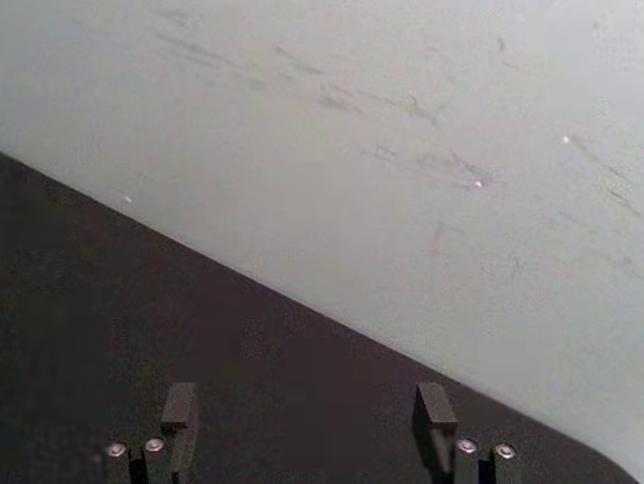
I'd like the distance from the camera to the point at [239, 132]. Tell me briefly. Roughly 42.5 cm from the viewpoint.
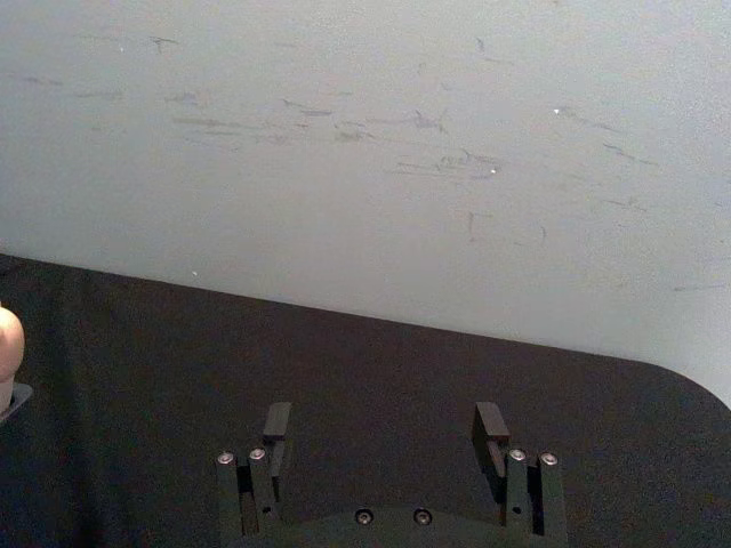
I'd like the distance from the camera to the point at [335, 400]. Tell me briefly. Roughly 32.2 cm from the viewpoint.
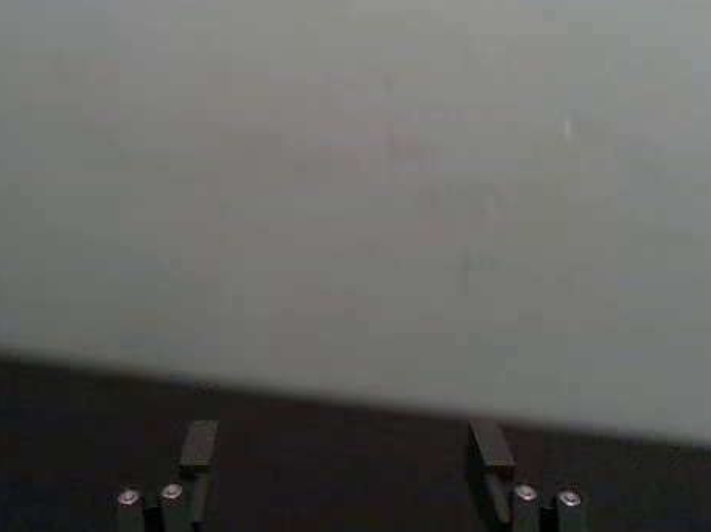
I'd like the distance from the camera to the point at [203, 112]. Tell me briefly. Roughly 37.7 cm from the viewpoint.
